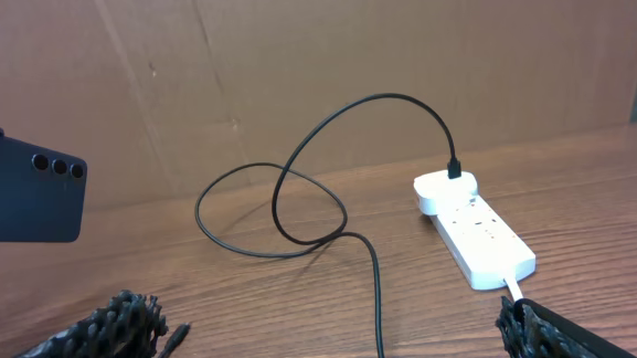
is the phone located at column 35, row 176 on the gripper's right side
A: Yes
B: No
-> B: No
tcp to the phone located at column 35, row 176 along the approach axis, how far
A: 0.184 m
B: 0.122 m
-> A: 0.184 m
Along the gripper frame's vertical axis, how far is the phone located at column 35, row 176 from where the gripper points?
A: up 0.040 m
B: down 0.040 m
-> B: down 0.040 m
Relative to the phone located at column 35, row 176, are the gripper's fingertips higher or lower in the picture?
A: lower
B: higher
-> A: lower
